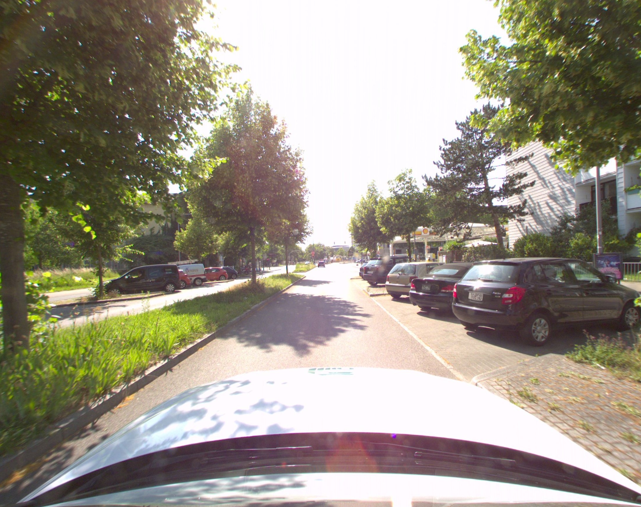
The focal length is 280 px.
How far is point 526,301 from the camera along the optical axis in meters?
4.77

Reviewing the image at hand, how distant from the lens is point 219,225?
12920 millimetres

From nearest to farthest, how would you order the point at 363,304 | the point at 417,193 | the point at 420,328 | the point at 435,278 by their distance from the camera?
the point at 420,328 → the point at 435,278 → the point at 363,304 → the point at 417,193

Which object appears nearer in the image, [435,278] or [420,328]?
[420,328]

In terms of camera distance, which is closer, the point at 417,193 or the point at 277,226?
the point at 417,193

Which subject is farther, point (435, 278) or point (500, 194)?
point (500, 194)

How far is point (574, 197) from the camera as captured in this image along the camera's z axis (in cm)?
2053

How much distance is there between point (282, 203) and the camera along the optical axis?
520 inches

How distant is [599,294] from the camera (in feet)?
17.2

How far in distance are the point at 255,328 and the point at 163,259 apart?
139 ft

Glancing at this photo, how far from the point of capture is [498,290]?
491 cm

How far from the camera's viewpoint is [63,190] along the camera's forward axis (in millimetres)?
3343

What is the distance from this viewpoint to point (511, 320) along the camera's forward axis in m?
4.68

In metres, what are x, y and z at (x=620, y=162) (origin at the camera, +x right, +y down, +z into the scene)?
(3.86, -1.16, 3.58)

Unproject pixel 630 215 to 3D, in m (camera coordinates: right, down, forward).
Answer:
(17.52, -2.09, 15.63)

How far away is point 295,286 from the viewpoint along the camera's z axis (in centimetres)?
1774

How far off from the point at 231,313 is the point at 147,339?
2.91 m

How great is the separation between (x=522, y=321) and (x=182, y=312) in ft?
25.8

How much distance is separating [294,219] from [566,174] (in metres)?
12.1

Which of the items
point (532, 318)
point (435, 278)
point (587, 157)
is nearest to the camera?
point (587, 157)

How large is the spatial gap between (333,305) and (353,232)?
16.2 metres

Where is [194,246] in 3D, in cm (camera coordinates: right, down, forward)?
(-1122, -62, 2556)

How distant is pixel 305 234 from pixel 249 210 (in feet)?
41.6
